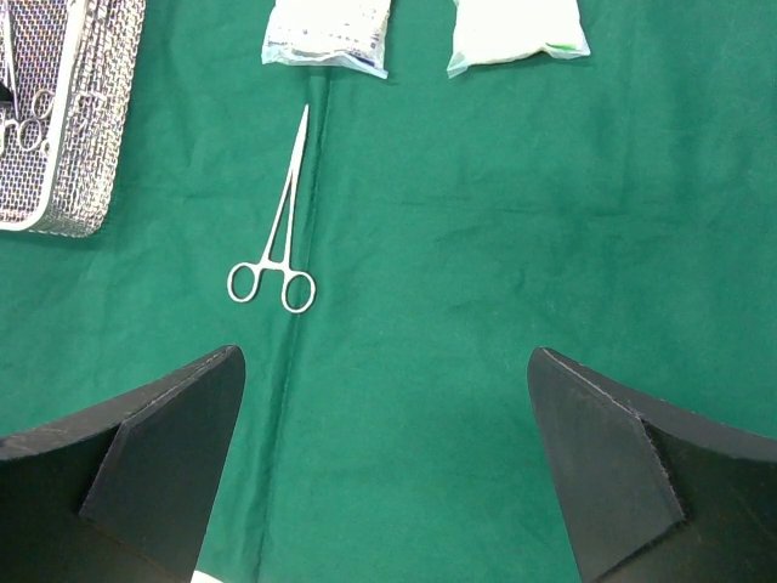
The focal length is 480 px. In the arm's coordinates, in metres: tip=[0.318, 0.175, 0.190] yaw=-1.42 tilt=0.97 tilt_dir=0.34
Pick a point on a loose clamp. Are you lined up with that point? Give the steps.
Loose clamp: at (282, 219)
Going straight down, the gripper lands at: (455, 336)
Offset right in the image ≈ -0.131 m
Offset up in the image ≈ 0.089 m
Image right, in the arm's axes = (cos(yaw), sin(yaw)) = (cos(-1.42), sin(-1.42)) = (0.150, -0.989)
Image up, in the arm's axes = (-sin(yaw), cos(yaw)) = (0.989, 0.150)
Move = offset right · image right + offset up · image up = -0.131 · (0.150, -0.989) + 0.089 · (0.989, 0.150) = (0.068, 0.143) m
New position = tip + move = (0.318, 0.175) + (0.068, 0.143) = (0.386, 0.318) m
Distance to move = √(0.068² + 0.143²) = 0.158 m
Lined up (within 0.02 m)? 0.158 ≥ 0.02, so no
